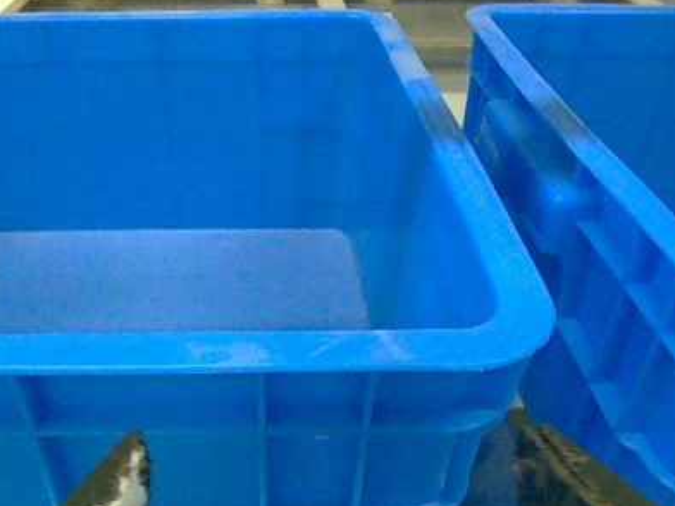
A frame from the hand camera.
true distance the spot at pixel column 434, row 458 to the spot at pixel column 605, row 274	0.11 metres
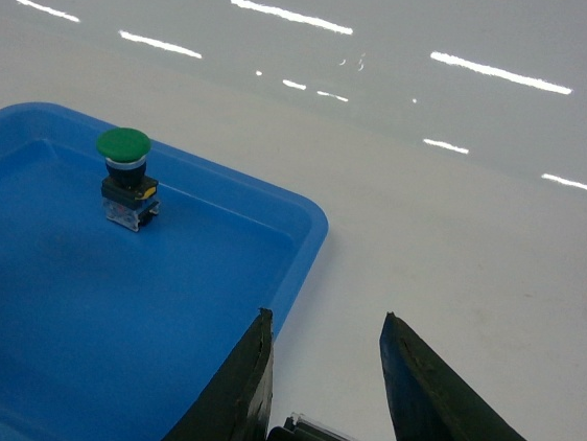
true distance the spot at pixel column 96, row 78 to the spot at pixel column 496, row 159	0.51 metres
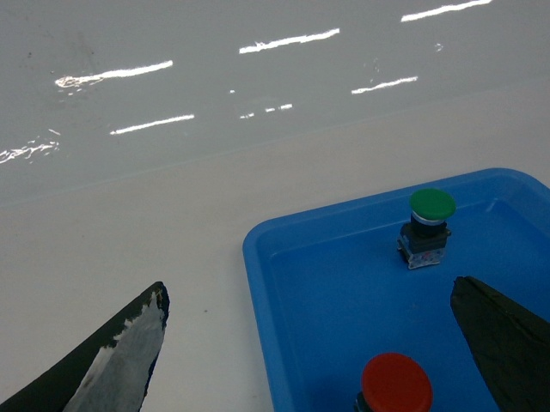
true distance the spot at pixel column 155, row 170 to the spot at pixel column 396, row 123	0.38 metres
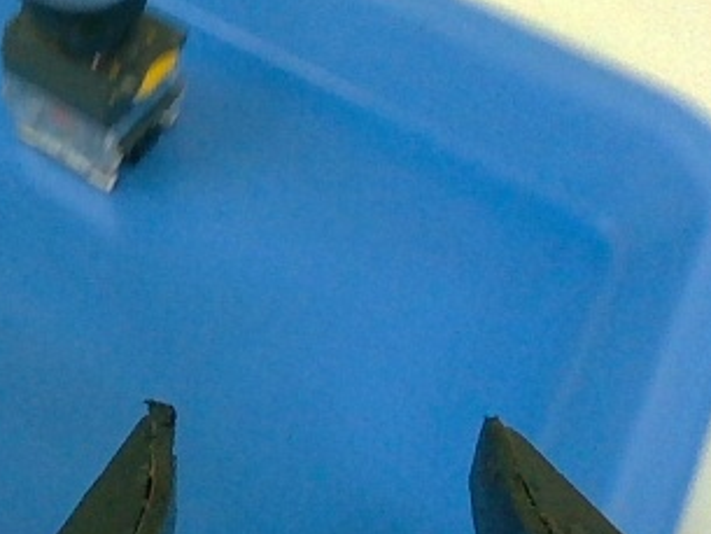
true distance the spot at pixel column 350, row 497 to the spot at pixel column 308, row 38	0.12 metres
